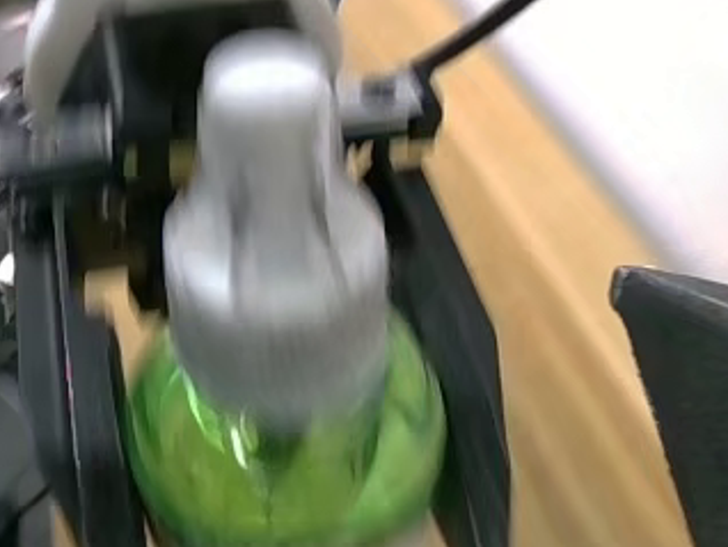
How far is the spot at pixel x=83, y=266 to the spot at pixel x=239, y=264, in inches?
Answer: ~2.5 in
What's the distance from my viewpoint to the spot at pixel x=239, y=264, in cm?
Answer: 9.6 cm from the camera.
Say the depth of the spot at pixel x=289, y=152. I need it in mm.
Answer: The camera is 93 mm from the spot at pixel x=289, y=152.
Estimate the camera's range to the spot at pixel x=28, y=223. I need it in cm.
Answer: Roughly 14.7 cm.
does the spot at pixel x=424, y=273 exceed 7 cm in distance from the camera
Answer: Yes.
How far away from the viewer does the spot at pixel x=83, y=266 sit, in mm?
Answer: Close to 150 mm.
